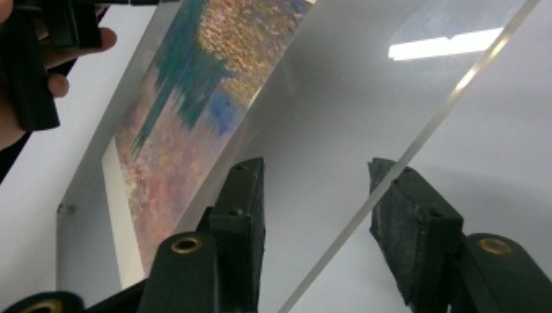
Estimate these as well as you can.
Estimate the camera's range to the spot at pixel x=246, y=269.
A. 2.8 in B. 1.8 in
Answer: A
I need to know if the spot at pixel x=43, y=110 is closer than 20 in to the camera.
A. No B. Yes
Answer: B
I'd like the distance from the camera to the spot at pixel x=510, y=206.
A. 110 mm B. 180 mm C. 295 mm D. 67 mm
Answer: A
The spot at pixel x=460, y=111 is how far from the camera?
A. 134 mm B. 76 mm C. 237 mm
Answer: A
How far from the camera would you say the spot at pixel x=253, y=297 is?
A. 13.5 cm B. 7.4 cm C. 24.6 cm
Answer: B
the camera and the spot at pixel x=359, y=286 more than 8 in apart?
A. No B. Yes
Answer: A
